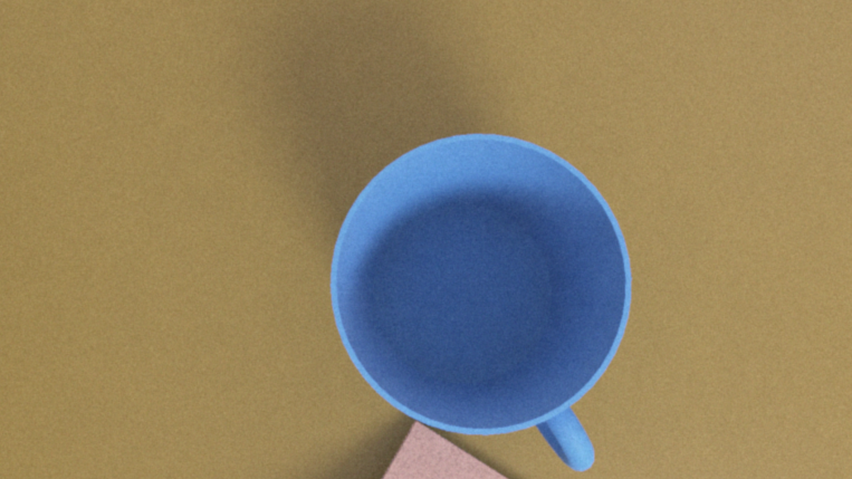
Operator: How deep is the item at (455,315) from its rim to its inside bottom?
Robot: 9.9 cm
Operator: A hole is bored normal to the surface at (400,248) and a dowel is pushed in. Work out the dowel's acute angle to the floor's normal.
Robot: 0 degrees
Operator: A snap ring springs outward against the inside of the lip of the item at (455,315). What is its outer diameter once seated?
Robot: 9.4 cm
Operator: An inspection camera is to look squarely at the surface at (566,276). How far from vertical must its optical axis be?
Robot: 85 degrees
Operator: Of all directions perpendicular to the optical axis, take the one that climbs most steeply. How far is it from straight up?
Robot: 84 degrees
